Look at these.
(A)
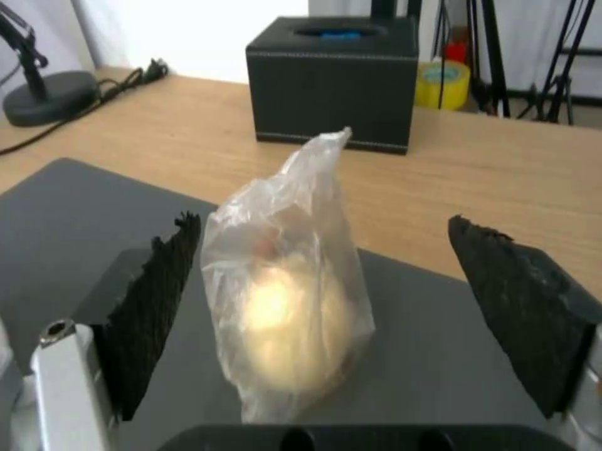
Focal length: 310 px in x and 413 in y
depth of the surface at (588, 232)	11.6 in
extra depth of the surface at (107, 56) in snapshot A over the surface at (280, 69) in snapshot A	13.3 in
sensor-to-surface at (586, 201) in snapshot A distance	12.7 in
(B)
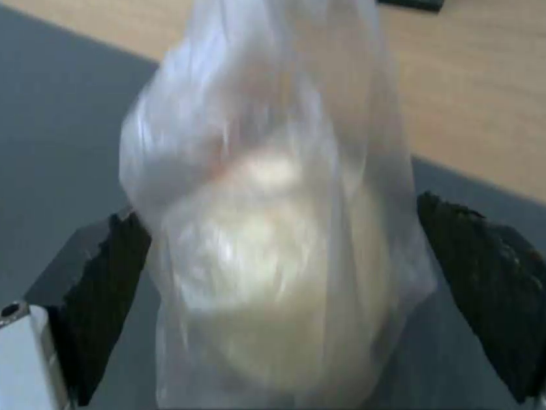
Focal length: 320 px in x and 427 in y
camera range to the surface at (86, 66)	9.2 in
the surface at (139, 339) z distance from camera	5.4 in
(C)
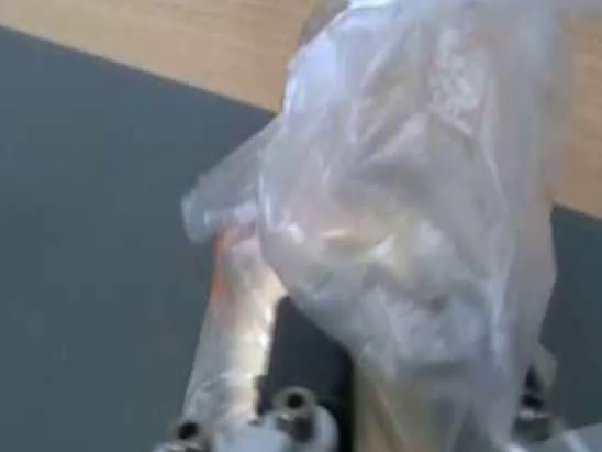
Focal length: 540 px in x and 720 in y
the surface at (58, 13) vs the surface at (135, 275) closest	the surface at (135, 275)
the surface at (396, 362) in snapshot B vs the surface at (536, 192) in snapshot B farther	the surface at (536, 192) in snapshot B
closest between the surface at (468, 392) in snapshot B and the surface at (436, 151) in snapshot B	the surface at (468, 392) in snapshot B
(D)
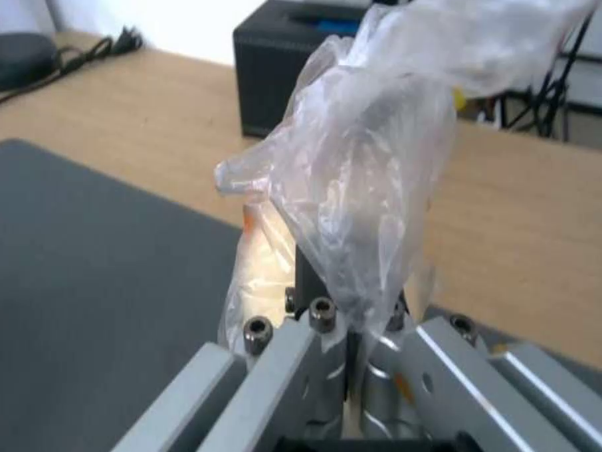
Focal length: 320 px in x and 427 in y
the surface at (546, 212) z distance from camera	13.2 in
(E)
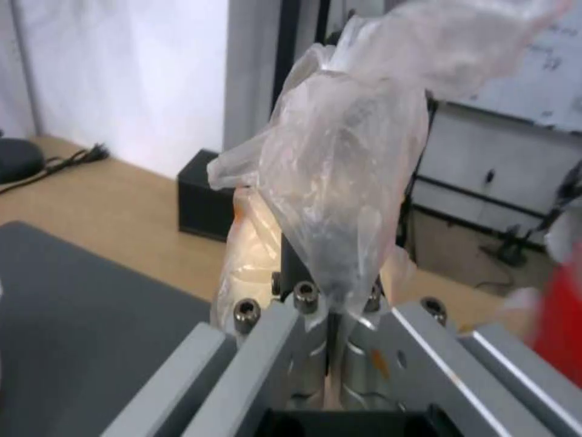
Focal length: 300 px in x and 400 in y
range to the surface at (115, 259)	20.6 in
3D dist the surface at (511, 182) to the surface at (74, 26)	128.1 in
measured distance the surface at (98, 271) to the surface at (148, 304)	4.2 in
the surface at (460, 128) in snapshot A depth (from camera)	16.9 in
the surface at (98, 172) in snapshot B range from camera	7.2 in
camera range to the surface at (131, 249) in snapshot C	8.1 in
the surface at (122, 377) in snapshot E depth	15.1 in
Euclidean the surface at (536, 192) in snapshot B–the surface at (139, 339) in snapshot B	8.6 in
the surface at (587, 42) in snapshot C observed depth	10.4 in
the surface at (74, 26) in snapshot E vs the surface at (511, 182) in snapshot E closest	the surface at (74, 26) in snapshot E
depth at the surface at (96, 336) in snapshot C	7.2 in
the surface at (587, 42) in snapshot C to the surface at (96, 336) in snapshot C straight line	9.7 in
